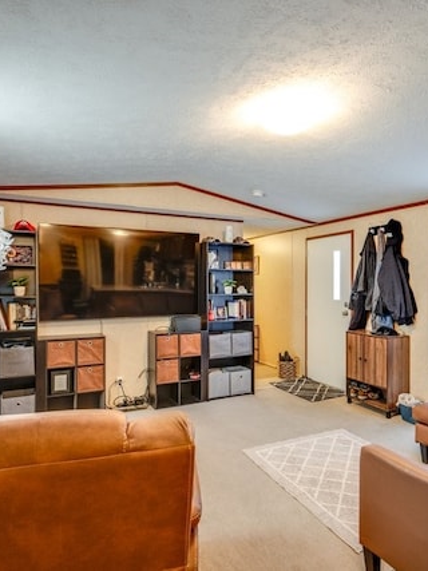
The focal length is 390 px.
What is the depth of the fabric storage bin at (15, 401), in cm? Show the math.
Opposite edges: (0, 401), (35, 401)
Real size ~ 33.5 cm
Apparent size = 35 - 0 = 35 px
Distance = focal length * real size / apparent size = 390 * 33.5 / 35 = 373.3 cm
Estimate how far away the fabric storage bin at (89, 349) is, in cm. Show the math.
Opposite edges: (76, 351), (104, 351)
Real size ~ 28.8 cm
Apparent size = 104 - 76 = 28 px
Distance = focal length * real size / apparent size = 390 * 28.8 / 28 = 401.1 cm
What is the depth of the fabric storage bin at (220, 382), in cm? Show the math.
Opposite edges: (218, 368), (218, 398)
Real size ~ 35.0 cm
Apparent size = 398 - 368 = 30 px
Distance = focal length * real size / apparent size = 390 * 35.0 / 30 = 455.0 cm
